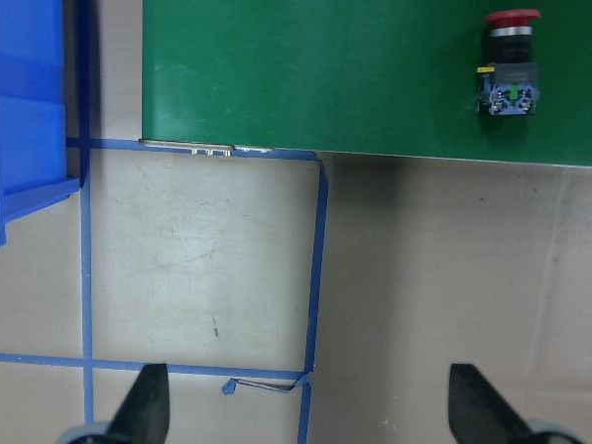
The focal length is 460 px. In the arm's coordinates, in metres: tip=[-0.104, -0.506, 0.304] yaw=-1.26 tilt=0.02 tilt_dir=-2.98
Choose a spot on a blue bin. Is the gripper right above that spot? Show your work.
Blue bin: at (18, 59)
Going straight down, the gripper lands at: (292, 223)
Offset right in the picture ≈ -0.214 m
Offset up in the picture ≈ 0.150 m
Picture right, in the arm's axes = (cos(yaw), sin(yaw)) = (cos(-1.26), sin(-1.26)) = (0.306, -0.952)
Picture up, in the arm's axes = (-sin(yaw), cos(yaw)) = (0.952, 0.306)
Move = offset right × picture right + offset up × picture up = -0.214 × (0.306, -0.952) + 0.150 × (0.952, 0.306) = (0.077, 0.250) m
Target = tip + move = (-0.104, -0.506) + (0.077, 0.250) = (-0.027, -0.256) m
Length of the move = √(0.077² + 0.250²) = 0.262 m
Lined up (within 0.02 m)? 0.262 ≥ 0.02, so no
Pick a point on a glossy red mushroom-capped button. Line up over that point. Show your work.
Glossy red mushroom-capped button: at (507, 18)
Going straight down, the gripper lands at: (292, 223)
Offset right in the picture ≈ 0.165 m
Offset up in the picture ≈ 0.173 m
Picture right, in the arm's axes = (cos(yaw), sin(yaw)) = (cos(-1.26), sin(-1.26)) = (0.306, -0.952)
Picture up, in the arm's axes = (-sin(yaw), cos(yaw)) = (0.952, 0.306)
Move = offset right × picture right + offset up × picture up = 0.165 × (0.306, -0.952) + 0.173 × (0.952, 0.306) = (0.215, -0.104) m
Target = tip + move = (-0.104, -0.506) + (0.215, -0.104) = (0.111, -0.610) m
Length of the move = √(0.215² + (-0.104)²) = 0.239 m
Lined up before moving (within 0.02 m)? 0.239 ≥ 0.02, so no
